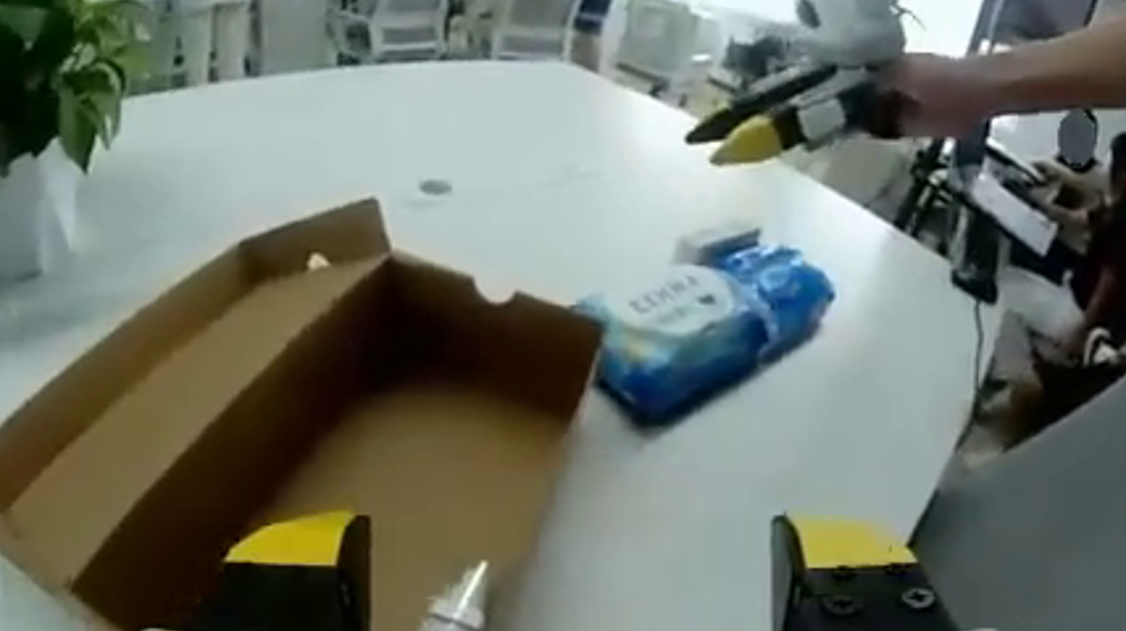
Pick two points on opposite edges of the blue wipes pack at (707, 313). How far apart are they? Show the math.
Physical size: about 10.0 cm
Edge pixels: (690, 265), (732, 381)
Apparent size = sqrt((732 - 690)^2 + (381 - 265)^2) = 123 px
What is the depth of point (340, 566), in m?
0.086
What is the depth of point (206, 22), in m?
2.078
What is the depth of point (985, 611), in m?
0.239
